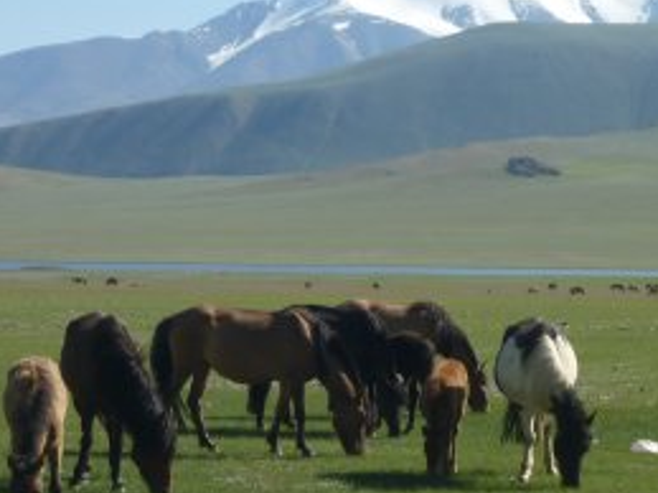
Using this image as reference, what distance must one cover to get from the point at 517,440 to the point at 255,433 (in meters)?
3.49

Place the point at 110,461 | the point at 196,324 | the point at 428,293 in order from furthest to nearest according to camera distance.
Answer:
the point at 428,293, the point at 196,324, the point at 110,461

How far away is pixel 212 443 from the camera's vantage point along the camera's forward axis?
2059 centimetres

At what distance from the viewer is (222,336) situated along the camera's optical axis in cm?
2047

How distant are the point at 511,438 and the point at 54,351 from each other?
44.5 feet

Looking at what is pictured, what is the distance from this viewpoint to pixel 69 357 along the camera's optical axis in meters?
17.1

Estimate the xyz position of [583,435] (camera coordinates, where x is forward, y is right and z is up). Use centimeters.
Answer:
(1716, 264, -197)

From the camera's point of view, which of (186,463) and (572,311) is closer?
(186,463)

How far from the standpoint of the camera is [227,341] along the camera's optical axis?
20406mm

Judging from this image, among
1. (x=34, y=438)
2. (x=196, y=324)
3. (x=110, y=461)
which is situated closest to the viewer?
(x=34, y=438)

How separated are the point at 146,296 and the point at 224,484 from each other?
3845cm

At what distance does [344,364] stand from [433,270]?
5951 centimetres

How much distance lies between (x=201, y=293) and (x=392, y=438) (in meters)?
35.9

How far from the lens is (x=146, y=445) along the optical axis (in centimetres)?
1639

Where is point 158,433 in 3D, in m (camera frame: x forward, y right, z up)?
(16.30, -1.67, -1.83)

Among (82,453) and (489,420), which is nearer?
(82,453)

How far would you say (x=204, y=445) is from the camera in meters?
20.3

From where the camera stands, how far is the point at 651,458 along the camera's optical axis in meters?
19.7

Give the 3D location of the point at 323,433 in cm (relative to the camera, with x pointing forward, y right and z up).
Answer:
(2227, -7, -251)

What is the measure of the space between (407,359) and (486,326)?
18720 mm

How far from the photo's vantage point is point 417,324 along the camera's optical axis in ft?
76.9

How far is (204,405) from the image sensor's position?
82.1 feet

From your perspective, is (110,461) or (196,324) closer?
(110,461)
